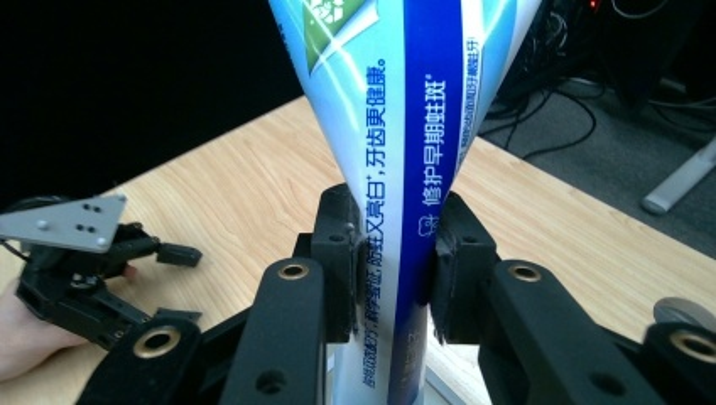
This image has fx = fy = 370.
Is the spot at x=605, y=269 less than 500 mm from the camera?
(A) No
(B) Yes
(B)
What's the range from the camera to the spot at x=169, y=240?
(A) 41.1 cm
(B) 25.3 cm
(A)
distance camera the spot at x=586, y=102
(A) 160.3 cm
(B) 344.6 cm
(A)
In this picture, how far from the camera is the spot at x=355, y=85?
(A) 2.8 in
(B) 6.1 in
(A)
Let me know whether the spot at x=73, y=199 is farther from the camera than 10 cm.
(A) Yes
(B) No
(A)
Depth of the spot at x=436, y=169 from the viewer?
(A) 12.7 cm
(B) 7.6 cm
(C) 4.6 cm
(B)
